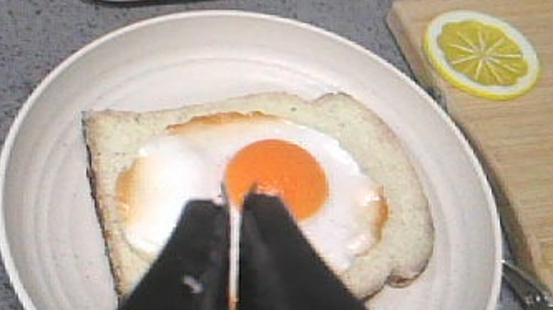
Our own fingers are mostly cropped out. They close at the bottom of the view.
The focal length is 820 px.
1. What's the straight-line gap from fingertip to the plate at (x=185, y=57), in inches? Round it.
The plate at (x=185, y=57) is 11 in away.
